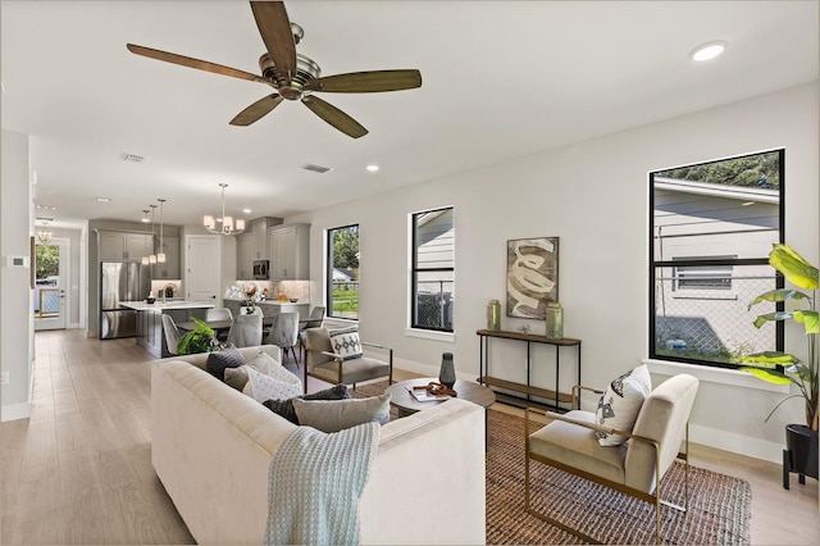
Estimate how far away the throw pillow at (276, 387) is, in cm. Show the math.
Edge pixels: (247, 375), (301, 393)
Physical span ≈ 30.2 cm
Span in pixels = √((301 − 247)² + (393 − 375)²) = 57 px
Focal length ≈ 390 px
Depth = focal length × physical span ÷ span in pixels = 390 × 30.2 ÷ 57 = 206.6 cm
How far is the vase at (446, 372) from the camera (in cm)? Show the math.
Edge pixels: (451, 353), (446, 386)
Physical span ≈ 27.5 cm
Span in pixels = √((451 − 446)² + (386 − 353)²) = 33 px
Depth = focal length × physical span ÷ span in pixels = 390 × 27.5 ÷ 33 = 325.0 cm
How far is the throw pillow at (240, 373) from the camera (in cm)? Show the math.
Edge pixels: (224, 382), (272, 357)
Physical span ≈ 31.0 cm
Span in pixels = √((272 − 224)² + (382 − 357)²) = 54 px
Depth = focal length × physical span ÷ span in pixels = 390 × 31.0 ÷ 54 = 223.9 cm
